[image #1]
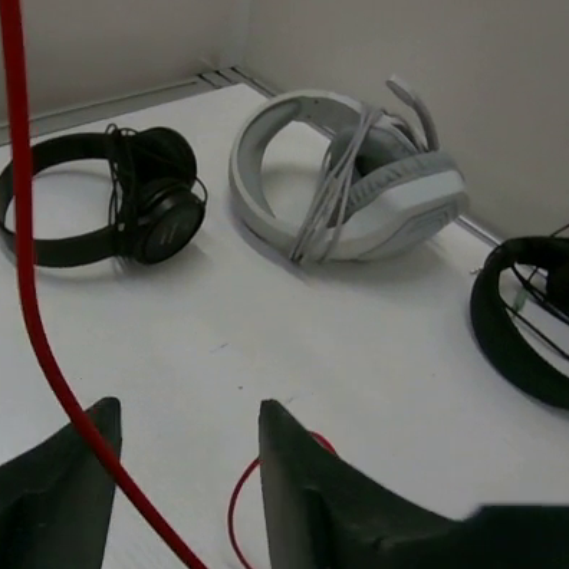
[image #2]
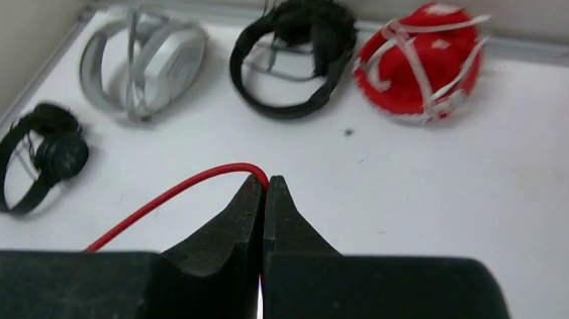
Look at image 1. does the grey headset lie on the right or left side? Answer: right
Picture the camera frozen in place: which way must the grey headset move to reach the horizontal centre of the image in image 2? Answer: right
